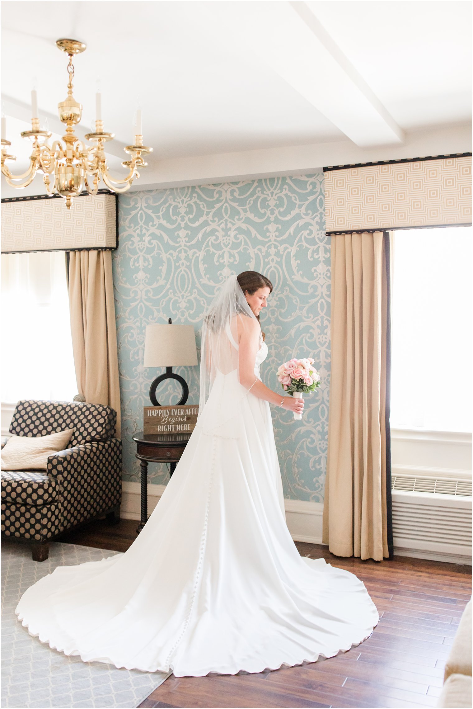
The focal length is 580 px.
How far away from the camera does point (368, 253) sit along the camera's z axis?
3.88 m

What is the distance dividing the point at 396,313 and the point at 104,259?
2.34m

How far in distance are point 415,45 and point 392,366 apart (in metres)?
2.05

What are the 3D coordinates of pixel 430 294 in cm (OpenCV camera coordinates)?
(135, -42, 404)

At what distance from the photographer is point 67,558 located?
379 cm

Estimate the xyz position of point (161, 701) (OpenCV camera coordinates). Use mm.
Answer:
(-295, 1373, 2283)

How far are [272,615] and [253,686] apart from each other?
1.46 ft

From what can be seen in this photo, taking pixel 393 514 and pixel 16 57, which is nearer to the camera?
pixel 16 57

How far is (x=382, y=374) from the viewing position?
3.86m

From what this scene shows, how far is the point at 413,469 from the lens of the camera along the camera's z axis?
13.3 ft

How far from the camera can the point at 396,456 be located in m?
4.11

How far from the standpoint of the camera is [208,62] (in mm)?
2707

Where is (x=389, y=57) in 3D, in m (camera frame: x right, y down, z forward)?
(0.69, -1.35, 2.62)

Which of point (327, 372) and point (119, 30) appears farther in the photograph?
point (327, 372)

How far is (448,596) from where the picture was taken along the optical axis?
327 centimetres

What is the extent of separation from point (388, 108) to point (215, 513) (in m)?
2.43

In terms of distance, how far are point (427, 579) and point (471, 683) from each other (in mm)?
2146

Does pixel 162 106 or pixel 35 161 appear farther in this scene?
pixel 162 106

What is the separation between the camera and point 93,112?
135 inches

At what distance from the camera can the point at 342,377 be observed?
393 cm

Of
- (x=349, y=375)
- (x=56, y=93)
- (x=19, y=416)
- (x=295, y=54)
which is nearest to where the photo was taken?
(x=295, y=54)

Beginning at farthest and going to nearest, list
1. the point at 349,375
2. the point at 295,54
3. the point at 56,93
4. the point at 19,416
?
1. the point at 19,416
2. the point at 349,375
3. the point at 56,93
4. the point at 295,54

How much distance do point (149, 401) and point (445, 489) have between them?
232 centimetres
